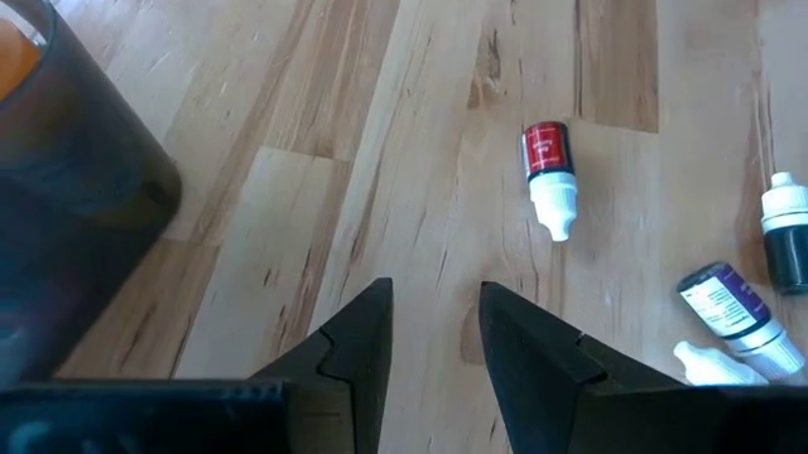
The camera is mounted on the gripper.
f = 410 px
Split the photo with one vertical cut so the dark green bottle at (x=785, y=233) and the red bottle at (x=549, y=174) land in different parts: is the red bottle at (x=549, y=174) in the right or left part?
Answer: left
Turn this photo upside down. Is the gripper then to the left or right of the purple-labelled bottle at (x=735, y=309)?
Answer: right
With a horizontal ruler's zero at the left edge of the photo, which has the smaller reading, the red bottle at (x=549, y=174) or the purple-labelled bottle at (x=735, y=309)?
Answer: the red bottle
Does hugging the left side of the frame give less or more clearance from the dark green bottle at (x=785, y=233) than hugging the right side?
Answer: more
